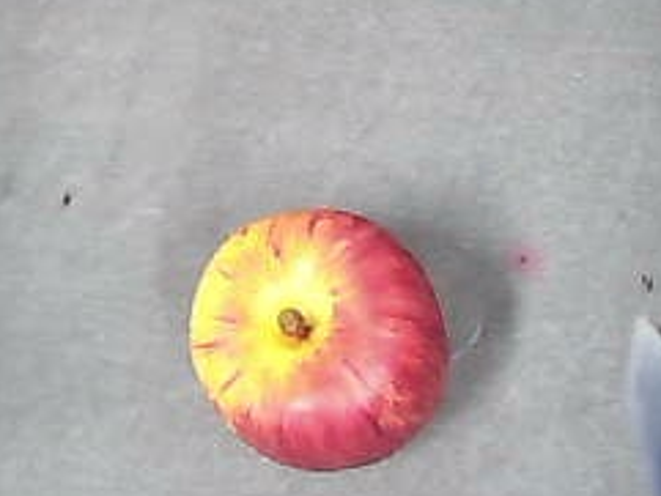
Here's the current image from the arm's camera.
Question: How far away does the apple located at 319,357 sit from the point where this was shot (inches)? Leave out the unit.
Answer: 12.8

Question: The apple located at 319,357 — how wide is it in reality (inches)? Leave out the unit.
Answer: 2.7

